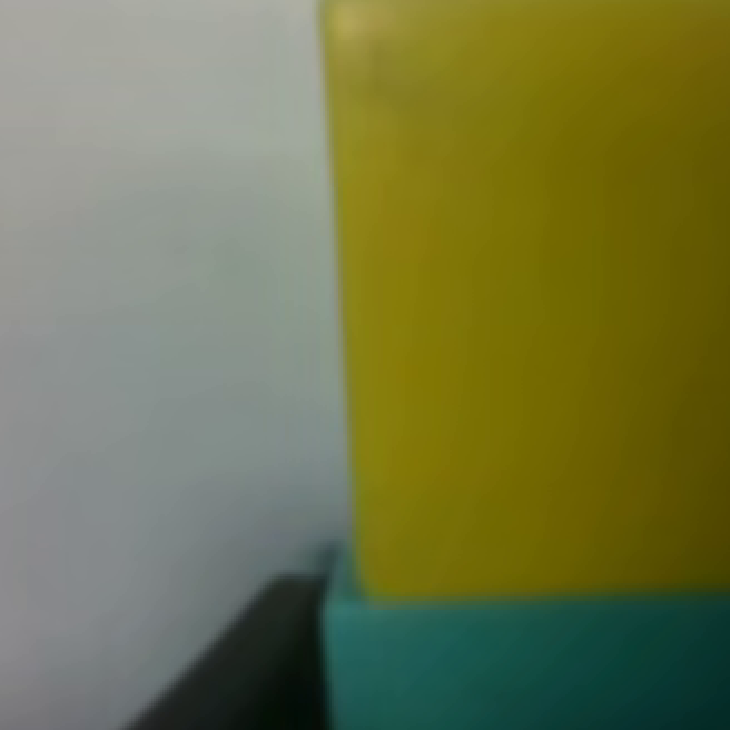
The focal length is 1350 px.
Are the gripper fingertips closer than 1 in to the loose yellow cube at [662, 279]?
no
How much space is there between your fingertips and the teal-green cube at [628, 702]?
about 24 mm
